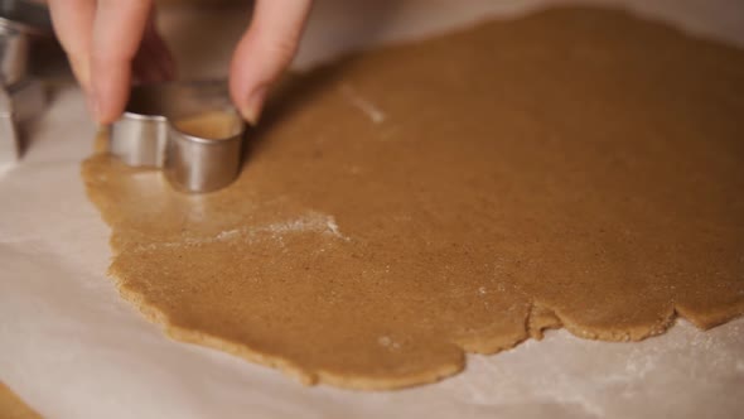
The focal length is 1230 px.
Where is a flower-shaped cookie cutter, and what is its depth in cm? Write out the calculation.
Pixel: (174, 140)
Endpoints: (121, 118), (241, 152)
Span in the image = sqrt((241 - 121)^2 + (152 - 118)^2) = 125 px
True span: about 4.5 cm
Depth = focal length * true span / span in the image = 1230 * 4.5 / 125 = 44.3 cm
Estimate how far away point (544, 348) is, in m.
0.399
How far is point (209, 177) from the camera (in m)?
0.438
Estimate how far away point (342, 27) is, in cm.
58.1
